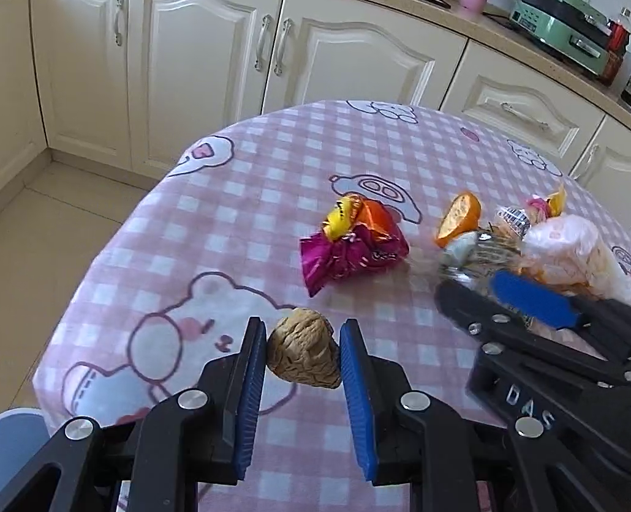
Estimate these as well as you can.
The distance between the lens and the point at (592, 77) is twenty-nine inches.
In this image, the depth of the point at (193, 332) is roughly seven inches.
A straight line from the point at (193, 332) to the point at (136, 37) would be thirty-seven inches long.
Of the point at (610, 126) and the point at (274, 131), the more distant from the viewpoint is the point at (610, 126).
